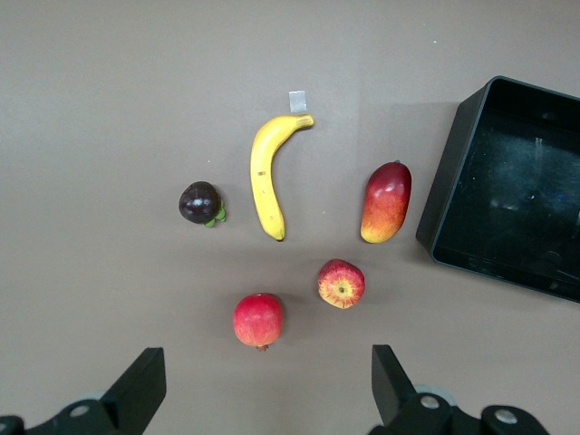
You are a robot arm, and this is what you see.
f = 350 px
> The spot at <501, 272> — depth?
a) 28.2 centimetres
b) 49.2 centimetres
b) 49.2 centimetres
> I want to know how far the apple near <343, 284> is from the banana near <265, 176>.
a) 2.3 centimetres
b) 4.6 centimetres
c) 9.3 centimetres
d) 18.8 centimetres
d) 18.8 centimetres
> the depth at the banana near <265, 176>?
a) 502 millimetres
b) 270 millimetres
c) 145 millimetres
a) 502 millimetres
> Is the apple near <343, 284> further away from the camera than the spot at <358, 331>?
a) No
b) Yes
a) No
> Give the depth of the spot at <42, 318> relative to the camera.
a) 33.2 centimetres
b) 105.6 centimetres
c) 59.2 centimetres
c) 59.2 centimetres
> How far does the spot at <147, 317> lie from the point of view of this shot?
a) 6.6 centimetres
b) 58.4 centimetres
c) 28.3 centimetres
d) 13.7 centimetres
b) 58.4 centimetres
